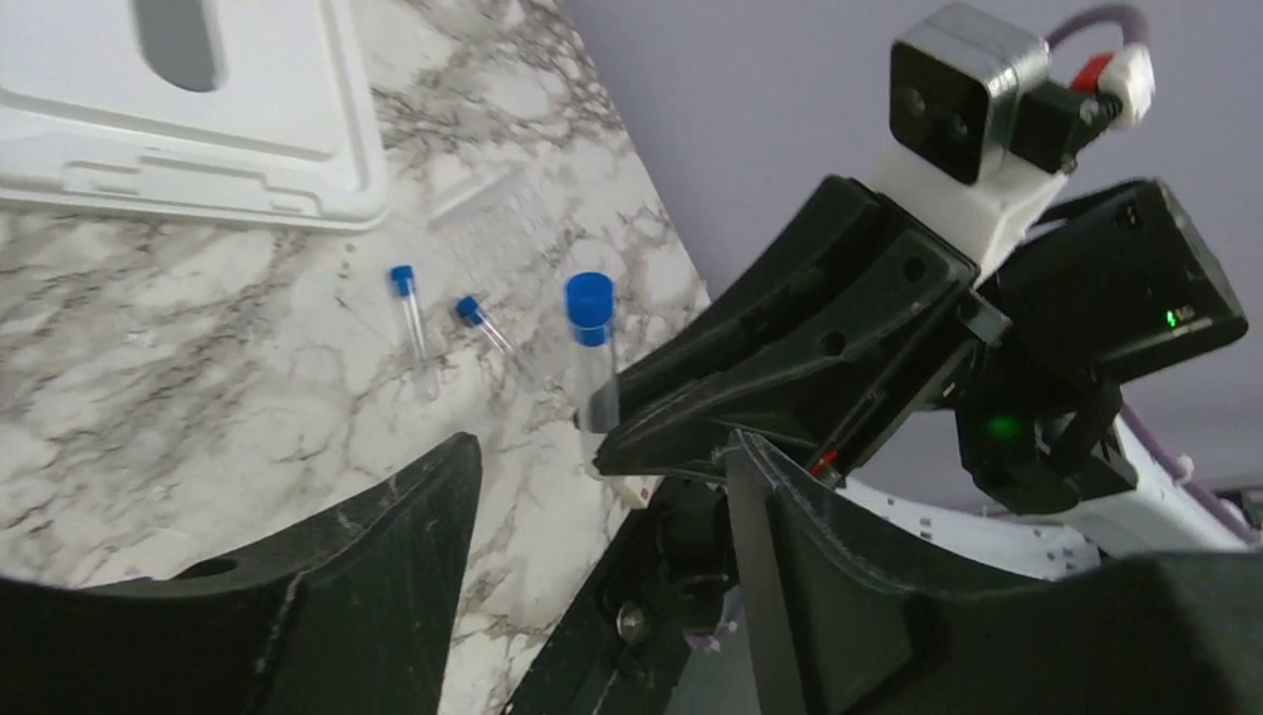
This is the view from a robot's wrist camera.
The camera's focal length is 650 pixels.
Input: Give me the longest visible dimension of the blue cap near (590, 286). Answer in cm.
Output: Roughly 1.9 centimetres.
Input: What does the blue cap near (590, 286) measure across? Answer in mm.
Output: That'd be about 12 millimetres.
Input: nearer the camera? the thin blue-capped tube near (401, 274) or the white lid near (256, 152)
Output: The nearer one is the white lid.
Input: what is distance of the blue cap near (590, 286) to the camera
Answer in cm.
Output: Approximately 16.4 centimetres.
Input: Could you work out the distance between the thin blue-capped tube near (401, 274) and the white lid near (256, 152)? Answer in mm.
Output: About 97 millimetres.
